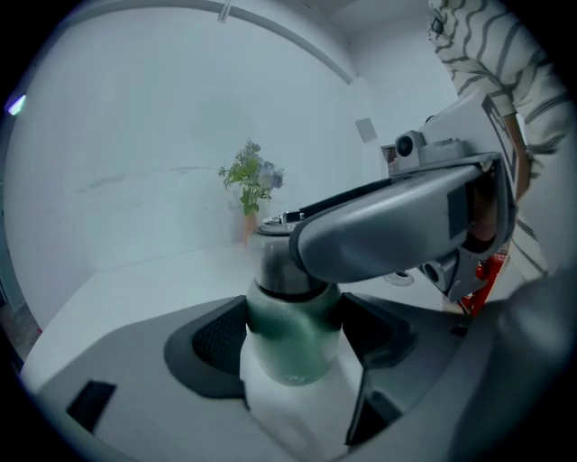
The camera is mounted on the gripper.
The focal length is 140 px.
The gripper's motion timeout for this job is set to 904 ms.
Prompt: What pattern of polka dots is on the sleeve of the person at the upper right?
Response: The sleeve has dark stripes on a pale fabric, not polka dots.

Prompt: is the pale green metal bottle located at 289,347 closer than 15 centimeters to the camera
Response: yes

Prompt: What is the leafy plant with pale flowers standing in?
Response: The leafy plant is standing in an orange-brown vase.

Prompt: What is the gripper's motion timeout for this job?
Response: The gripper's motion timeout is 904 ms.

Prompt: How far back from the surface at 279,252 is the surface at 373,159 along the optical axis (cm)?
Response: 109.7

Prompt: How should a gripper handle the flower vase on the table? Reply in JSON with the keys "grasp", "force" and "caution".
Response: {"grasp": "hold the vase around its body, below the leaves", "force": "gentle", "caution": "keep it upright and avoid crushing the flowers"}

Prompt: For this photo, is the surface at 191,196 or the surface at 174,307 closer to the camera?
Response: surface at 174,307

